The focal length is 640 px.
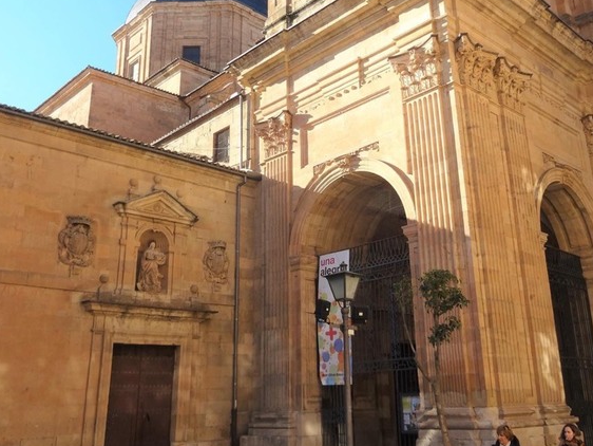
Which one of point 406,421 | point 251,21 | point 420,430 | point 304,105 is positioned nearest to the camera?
point 420,430

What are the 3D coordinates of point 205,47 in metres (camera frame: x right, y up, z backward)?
(-4.11, 7.95, -28.86)

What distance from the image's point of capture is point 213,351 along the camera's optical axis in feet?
48.0

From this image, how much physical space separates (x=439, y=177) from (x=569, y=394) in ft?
20.4

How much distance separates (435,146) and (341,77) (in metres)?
3.61

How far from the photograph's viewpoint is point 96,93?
23208 millimetres

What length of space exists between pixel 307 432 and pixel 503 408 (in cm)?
486

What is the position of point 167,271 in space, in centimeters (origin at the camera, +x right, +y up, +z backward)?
(-277, -102, -1415)

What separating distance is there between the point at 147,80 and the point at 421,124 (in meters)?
18.5

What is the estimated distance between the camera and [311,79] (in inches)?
612

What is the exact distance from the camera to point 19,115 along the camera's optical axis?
1247 cm

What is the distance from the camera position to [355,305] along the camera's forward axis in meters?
14.5

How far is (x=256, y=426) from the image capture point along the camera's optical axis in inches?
570

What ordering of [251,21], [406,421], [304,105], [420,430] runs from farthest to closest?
1. [251,21]
2. [304,105]
3. [406,421]
4. [420,430]

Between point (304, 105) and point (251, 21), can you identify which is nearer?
point (304, 105)

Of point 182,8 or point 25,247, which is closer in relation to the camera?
point 25,247

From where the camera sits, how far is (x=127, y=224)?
13.7 m

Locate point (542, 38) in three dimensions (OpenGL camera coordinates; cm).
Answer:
(594, 443, -1493)

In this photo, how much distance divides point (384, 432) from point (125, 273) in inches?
296

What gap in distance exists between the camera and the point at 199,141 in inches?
789

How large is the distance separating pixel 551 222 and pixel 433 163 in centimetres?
570

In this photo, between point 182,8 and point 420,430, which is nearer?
point 420,430

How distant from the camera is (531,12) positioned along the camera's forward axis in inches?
558
